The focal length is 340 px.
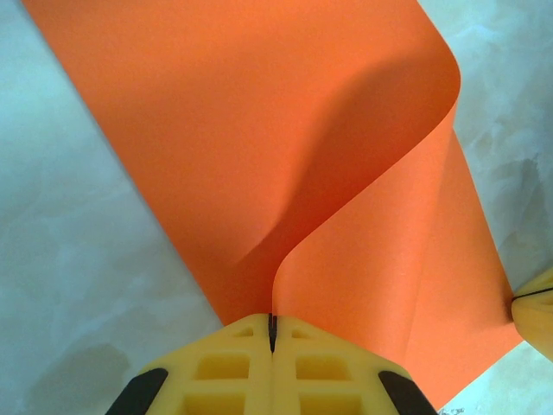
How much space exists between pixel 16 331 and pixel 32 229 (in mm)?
26

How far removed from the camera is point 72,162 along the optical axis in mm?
84

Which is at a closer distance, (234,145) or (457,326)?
(234,145)

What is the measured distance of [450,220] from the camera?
0.119 meters

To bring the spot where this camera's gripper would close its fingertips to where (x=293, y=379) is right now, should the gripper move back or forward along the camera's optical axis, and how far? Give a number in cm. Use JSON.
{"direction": "back", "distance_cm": 3.3}

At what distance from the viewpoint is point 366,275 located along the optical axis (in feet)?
0.337

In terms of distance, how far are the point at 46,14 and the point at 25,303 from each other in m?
0.070

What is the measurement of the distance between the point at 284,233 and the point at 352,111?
0.042 meters

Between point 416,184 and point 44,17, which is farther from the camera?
point 416,184

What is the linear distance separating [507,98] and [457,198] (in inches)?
1.64

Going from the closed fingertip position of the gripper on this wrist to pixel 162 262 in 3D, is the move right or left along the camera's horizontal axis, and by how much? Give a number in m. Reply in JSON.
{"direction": "left", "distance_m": 0.030}

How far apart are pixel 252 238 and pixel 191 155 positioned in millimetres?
29

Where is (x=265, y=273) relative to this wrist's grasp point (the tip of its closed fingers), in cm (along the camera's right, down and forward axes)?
(-0.2, -1.6, 0.7)

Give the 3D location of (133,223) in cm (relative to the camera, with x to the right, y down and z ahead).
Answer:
(-3.6, 0.3, 8.9)

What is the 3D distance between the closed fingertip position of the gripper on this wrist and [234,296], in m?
0.015

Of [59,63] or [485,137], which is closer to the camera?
[59,63]

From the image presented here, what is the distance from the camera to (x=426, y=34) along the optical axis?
0.109 meters

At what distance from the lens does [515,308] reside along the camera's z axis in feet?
0.414

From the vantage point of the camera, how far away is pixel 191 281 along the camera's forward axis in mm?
95

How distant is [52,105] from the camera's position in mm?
81

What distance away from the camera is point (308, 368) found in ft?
0.237

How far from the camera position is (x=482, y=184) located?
0.122 metres

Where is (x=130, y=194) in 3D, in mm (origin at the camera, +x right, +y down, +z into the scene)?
(-37, -4, 88)

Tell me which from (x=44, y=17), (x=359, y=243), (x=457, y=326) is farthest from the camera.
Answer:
(x=457, y=326)

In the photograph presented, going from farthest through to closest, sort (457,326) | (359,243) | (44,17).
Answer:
(457,326) → (359,243) → (44,17)

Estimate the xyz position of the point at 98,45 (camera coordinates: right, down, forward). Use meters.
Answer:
(-0.042, -0.041, 0.083)

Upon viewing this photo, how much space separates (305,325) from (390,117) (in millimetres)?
69
